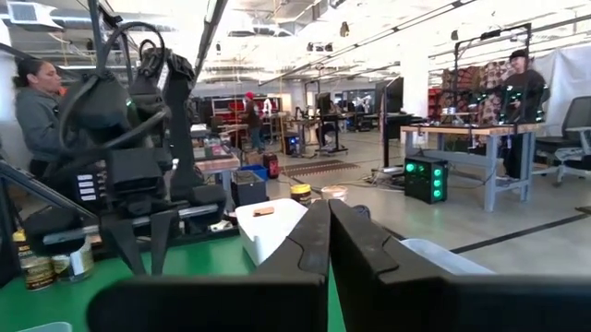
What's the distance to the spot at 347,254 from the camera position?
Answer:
3.0 inches
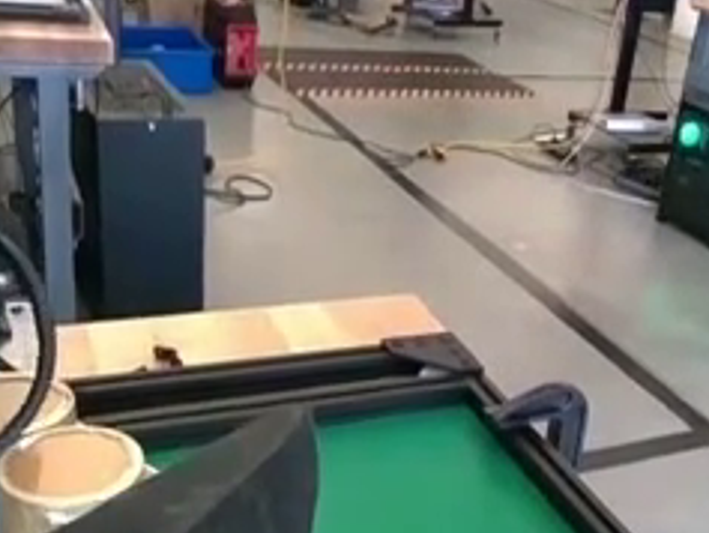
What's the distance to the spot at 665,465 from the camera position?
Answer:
83.6 inches
